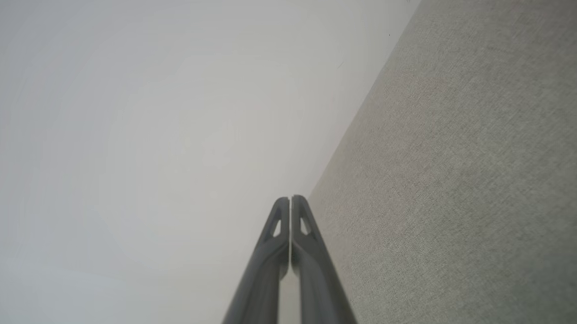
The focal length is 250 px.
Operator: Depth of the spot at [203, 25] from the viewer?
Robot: 18.9 inches
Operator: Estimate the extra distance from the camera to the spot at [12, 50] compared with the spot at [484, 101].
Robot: 10.1 inches
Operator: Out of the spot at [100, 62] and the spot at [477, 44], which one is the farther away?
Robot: The spot at [100, 62]
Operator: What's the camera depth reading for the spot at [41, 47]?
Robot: 17.7 inches
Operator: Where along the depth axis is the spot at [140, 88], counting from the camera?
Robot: 20.4 inches
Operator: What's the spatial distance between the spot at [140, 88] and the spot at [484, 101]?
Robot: 23.1 inches
